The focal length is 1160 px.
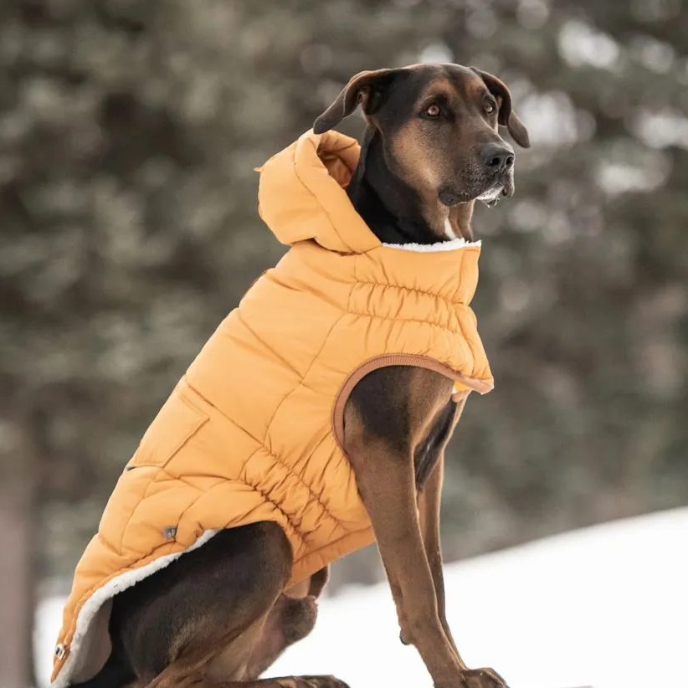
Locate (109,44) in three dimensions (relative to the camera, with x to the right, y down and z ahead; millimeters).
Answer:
(-2013, -2566, 9988)

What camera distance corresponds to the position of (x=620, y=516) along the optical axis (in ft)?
58.0

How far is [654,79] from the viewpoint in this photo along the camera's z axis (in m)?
16.1

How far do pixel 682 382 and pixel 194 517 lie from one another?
1491 cm

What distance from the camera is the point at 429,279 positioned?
332 centimetres

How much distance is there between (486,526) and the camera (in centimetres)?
1432

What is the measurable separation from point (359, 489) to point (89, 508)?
298 inches

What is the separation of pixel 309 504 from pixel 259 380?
376 mm

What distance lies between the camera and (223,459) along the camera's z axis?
10.7ft

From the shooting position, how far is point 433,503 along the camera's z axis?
3538mm

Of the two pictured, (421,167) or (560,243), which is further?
(560,243)

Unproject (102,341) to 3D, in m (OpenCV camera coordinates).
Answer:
(-1.98, -0.02, 9.57)

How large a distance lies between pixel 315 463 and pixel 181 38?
7959 mm

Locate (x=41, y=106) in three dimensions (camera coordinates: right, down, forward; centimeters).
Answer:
(-247, -194, 952)

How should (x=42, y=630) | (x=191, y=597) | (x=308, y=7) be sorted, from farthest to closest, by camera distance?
1. (x=308, y=7)
2. (x=42, y=630)
3. (x=191, y=597)

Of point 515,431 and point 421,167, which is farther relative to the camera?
point 515,431

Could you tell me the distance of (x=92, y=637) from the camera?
3.32m

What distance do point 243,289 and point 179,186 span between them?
123cm

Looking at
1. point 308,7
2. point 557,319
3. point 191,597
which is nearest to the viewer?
point 191,597

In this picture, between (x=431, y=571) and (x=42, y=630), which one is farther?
(x=42, y=630)

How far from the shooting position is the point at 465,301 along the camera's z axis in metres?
3.45

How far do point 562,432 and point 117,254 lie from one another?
937 cm

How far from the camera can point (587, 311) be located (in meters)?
17.5
